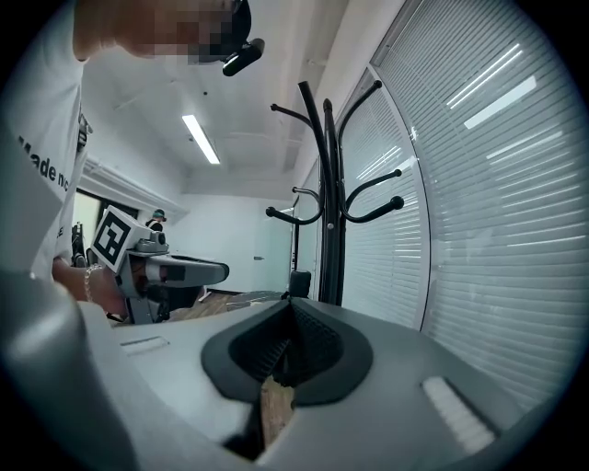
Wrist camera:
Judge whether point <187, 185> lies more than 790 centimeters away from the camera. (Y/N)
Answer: N
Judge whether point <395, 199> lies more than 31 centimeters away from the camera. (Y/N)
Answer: N
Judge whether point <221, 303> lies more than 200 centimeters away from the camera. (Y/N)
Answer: Y
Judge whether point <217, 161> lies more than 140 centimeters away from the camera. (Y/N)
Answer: Y
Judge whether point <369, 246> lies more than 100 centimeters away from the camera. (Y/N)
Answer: N
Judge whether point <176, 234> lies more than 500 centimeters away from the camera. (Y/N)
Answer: N
